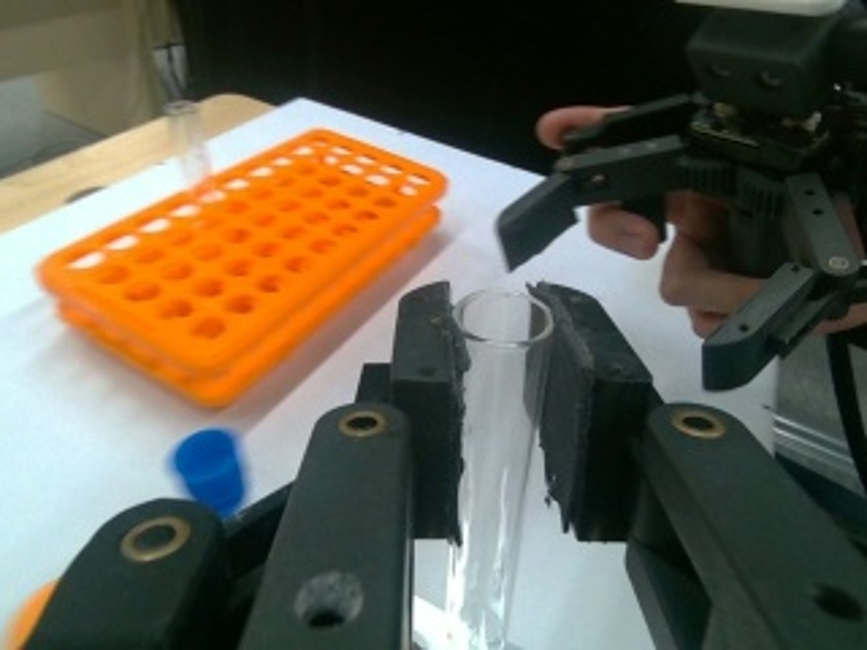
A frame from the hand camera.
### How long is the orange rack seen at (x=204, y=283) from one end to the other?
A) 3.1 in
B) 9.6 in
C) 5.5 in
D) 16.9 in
B

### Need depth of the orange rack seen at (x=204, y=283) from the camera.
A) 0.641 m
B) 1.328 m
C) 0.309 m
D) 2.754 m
C

